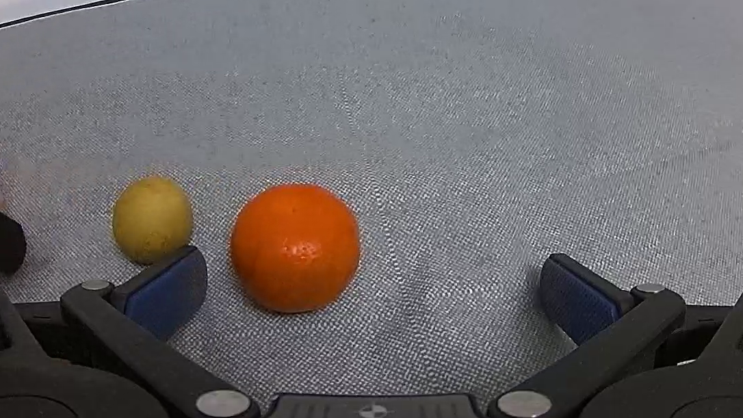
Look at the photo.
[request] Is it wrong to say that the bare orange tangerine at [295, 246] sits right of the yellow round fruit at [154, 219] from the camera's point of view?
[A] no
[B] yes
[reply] A
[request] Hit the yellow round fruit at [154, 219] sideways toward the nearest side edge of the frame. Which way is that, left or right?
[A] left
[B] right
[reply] A
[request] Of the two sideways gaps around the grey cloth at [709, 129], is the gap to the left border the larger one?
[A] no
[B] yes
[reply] B
